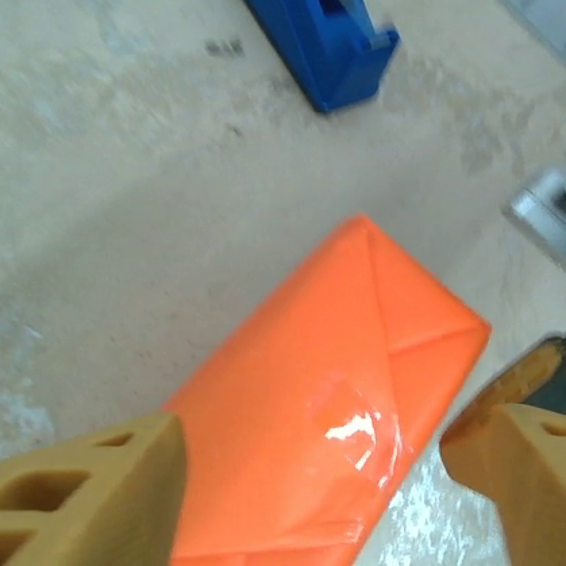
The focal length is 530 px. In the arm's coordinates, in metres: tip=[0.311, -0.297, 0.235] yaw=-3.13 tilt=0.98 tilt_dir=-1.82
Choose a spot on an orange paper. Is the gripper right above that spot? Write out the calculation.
Orange paper: at (311, 414)
Where the gripper would land: (249, 457)
Offset right in the picture ≈ 0.018 m
Offset up in the picture ≈ 0.013 m
Picture right, in the arm's axes = (cos(yaw), sin(yaw)) = (cos(-3.13), sin(-3.13)) = (-1.000, -0.012)
Picture up, in the arm's axes = (-sin(yaw), cos(yaw)) = (0.012, -1.000)
Move = offset right × picture right + offset up × picture up = 0.018 × (-1.000, -0.012) + 0.013 × (0.012, -1.000) = (-0.018, -0.013) m
Goal = tip + move = (0.311, -0.297) + (-0.018, -0.013) = (0.293, -0.310) m
Length of the move = √((-0.018)² + (-0.013)²) = 0.022 m
Lined up (within 0.02 m)? 0.022 ≥ 0.02, so no
